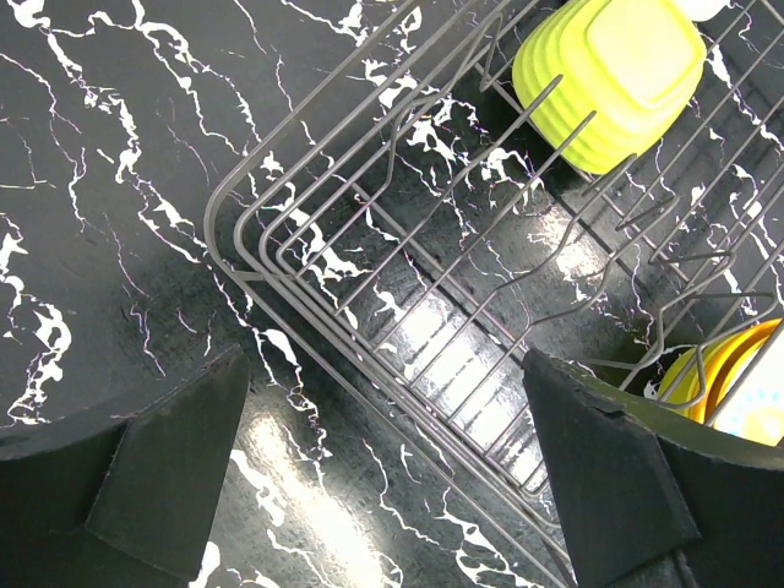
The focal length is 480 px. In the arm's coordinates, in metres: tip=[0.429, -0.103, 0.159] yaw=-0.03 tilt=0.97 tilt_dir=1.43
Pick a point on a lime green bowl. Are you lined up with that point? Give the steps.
Lime green bowl: pixel (627, 55)
Where the gripper would land if lowered straight down: (351, 351)
Error right in the image ≈ 0.139 m
Error up in the image ≈ 0.160 m
Image right, in the arm's axes = (cos(yaw), sin(yaw)) = (cos(-0.03), sin(-0.03)) = (1.000, -0.030)
Image up, in the arm's axes = (-sin(yaw), cos(yaw)) = (0.030, 1.000)
Move = error right × image right + error up × image up = 0.139 × (1.000, -0.030) + 0.160 × (0.030, 1.000) = (0.144, 0.156) m
New position = tip + move = (0.429, -0.103) + (0.144, 0.156) = (0.573, 0.053) m
Length of the move = √(0.144² + 0.156²) = 0.212 m
Lined up (within 0.02 m)? 0.212 ≥ 0.02, so no
